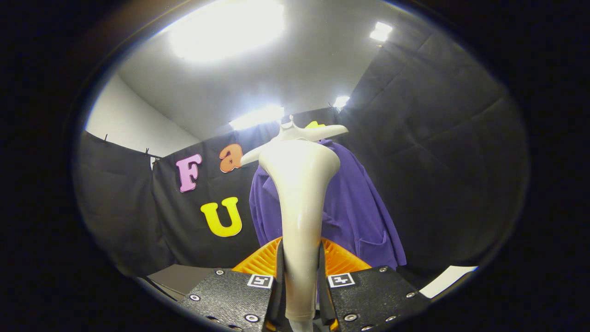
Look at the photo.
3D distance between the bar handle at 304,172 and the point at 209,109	No bar handle in this image.
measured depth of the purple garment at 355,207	14.2 inches.
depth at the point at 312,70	80.8 inches.
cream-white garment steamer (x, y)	300,193
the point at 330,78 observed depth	92.4 inches.
